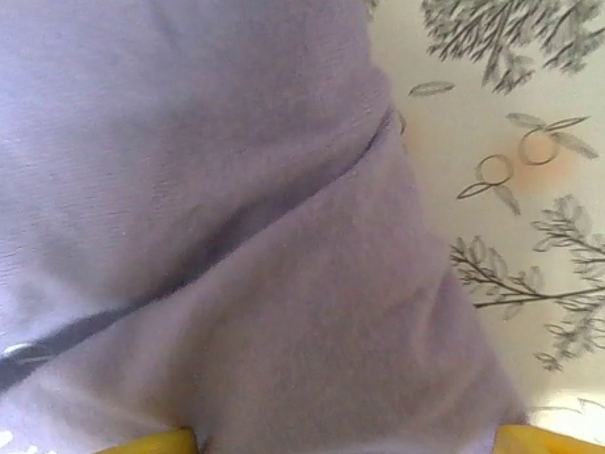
What is the depth value of the point at (484,180), in mm? Number only.
97
Where along the depth axis is the purple cloth near (180,139), counting from the camera, in mm? Number only.
98
In the actual world, the purple cloth near (180,139) is how far from the point at (125,381), in mm? Number only.
48
What's the depth to the point at (125,381), in mm? Number only.
102
Can you measure the point at (484,180) to the point at (382,63), in mm? Number only.
30
does the point at (458,150) sit further than 66 millimetres away from the lens
Return a boolean.
true
Guess how far the point at (382,63) is from the lens. [mm] Number only.
98
Camera-to-point at (166,125) range, in mm? Number only.
98
